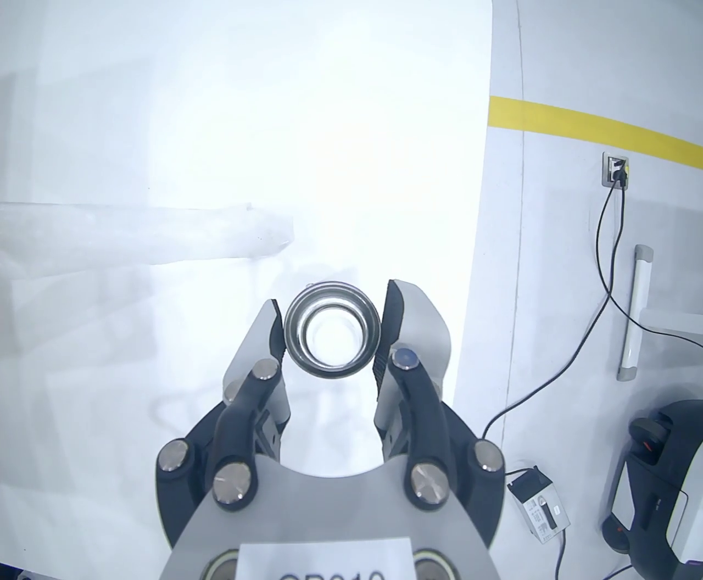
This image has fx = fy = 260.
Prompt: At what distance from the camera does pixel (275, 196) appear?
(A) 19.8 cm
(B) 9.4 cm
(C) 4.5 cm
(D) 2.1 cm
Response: (A)

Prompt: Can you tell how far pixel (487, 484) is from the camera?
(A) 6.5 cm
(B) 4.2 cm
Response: (A)

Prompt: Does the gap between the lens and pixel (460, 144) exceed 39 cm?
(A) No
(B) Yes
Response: (A)

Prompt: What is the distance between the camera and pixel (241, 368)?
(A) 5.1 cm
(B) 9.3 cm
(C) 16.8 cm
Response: (B)

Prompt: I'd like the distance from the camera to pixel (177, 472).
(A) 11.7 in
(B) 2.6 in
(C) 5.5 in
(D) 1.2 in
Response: (B)

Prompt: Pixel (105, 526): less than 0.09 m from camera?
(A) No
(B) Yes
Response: (A)

